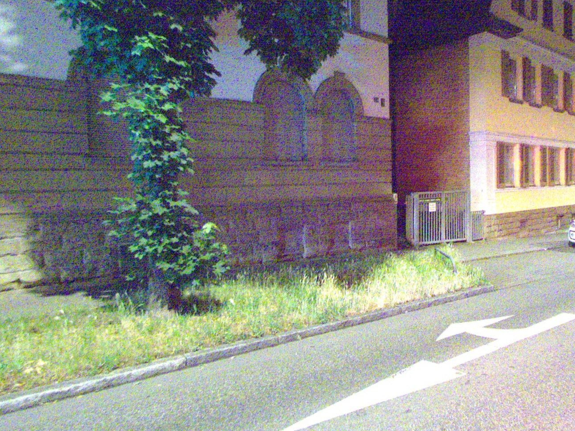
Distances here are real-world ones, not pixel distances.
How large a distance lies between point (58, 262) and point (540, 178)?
16.5m

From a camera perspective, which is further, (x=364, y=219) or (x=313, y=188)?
(x=364, y=219)

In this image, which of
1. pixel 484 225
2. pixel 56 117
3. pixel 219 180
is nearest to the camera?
pixel 56 117

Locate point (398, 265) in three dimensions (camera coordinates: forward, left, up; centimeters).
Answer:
(778, -199, -86)

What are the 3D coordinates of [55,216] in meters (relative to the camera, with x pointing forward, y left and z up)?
(6.87, 3.42, -0.01)

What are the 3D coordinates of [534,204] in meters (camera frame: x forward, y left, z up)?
(16.09, -9.40, 0.40)

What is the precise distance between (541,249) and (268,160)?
8.71 meters

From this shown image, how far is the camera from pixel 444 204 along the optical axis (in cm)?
1547

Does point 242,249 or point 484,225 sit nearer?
point 242,249

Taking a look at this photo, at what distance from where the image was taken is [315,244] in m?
9.80

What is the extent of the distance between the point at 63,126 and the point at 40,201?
113 centimetres

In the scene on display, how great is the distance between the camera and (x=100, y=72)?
5.02 metres

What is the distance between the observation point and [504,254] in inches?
442

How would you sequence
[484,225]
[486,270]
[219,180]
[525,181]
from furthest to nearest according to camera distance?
[525,181], [484,225], [486,270], [219,180]

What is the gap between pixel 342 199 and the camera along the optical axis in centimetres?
1023

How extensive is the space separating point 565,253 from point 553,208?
6.17 metres

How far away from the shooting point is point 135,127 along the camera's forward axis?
471cm

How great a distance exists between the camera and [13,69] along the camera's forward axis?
21.4ft

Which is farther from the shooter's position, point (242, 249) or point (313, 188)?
point (313, 188)

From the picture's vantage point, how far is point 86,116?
7.19 metres

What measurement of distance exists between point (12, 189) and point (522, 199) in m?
15.4

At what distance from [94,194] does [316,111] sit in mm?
4842

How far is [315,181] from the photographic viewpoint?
9.81 m
